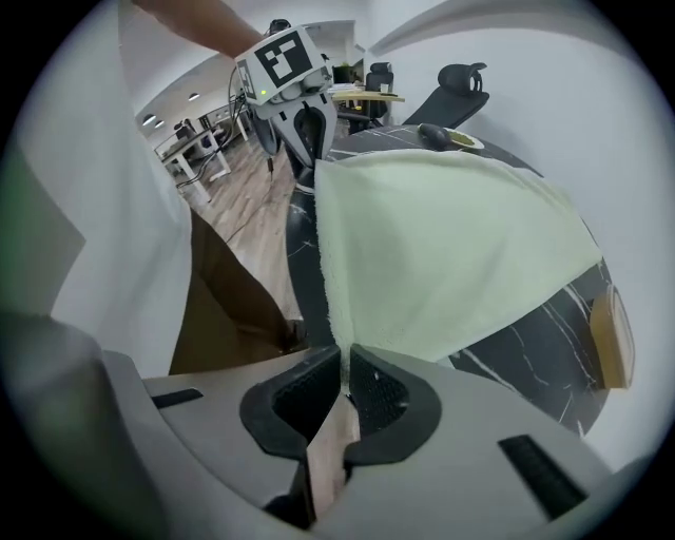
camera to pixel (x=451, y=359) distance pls About 11.0 centimeters
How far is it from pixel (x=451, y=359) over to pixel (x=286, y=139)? About 32.0 centimeters
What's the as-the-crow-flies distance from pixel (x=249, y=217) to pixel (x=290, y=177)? About 67.1 centimeters
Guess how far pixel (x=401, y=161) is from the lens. About 21.2 centimeters
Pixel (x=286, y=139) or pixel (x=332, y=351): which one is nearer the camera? Pixel (x=332, y=351)
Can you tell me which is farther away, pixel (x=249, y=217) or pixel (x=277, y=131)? Pixel (x=249, y=217)
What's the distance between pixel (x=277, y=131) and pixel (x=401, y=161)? About 18.6 centimeters
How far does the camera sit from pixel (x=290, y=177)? About 159.8 centimeters
